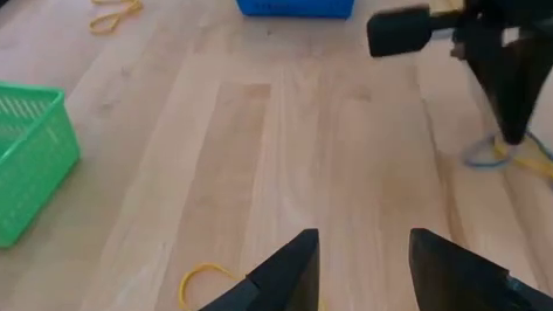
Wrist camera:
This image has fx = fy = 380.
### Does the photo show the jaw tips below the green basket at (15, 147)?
yes

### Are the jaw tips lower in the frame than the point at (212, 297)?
no

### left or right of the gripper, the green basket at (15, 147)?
left

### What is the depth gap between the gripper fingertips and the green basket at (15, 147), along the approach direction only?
13.0 cm

